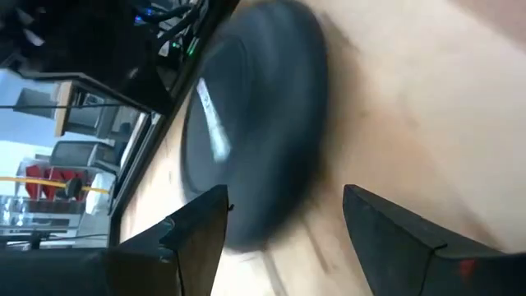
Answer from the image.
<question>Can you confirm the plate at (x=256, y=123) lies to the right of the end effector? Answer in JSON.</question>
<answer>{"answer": false}</answer>
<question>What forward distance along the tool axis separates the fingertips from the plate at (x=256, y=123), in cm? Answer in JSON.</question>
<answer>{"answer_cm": 7.0}</answer>
